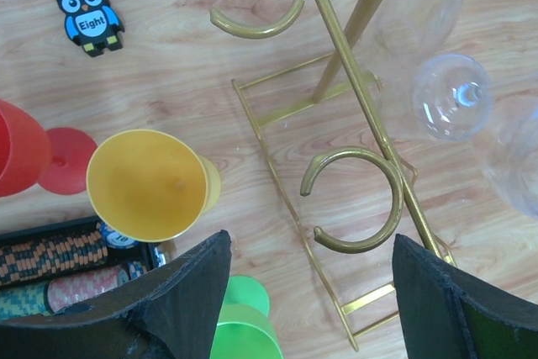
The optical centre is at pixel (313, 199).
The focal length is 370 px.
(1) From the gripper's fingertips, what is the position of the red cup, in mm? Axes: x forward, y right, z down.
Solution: [167, -273, -63]
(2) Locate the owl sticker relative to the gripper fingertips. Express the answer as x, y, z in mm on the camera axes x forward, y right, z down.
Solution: [235, -234, -205]
